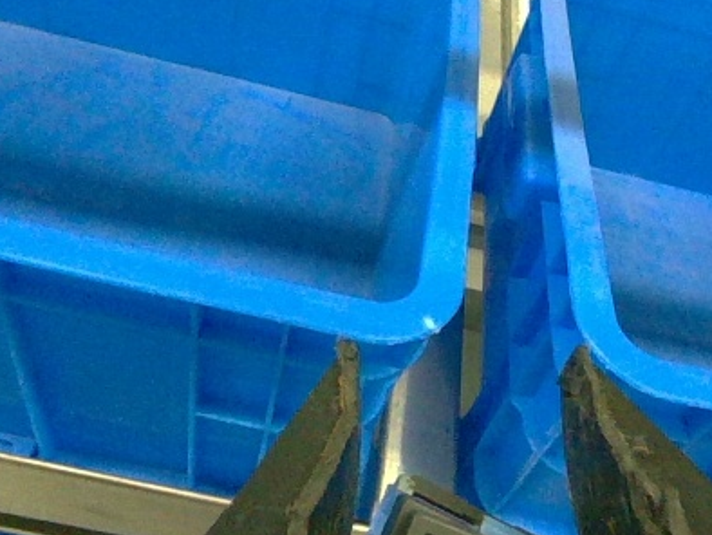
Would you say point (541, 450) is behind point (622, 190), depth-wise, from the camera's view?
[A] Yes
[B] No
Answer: B
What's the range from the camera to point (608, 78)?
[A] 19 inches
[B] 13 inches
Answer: A
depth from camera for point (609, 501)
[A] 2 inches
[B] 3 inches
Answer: B
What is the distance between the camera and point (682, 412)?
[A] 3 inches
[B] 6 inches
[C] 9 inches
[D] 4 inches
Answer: C
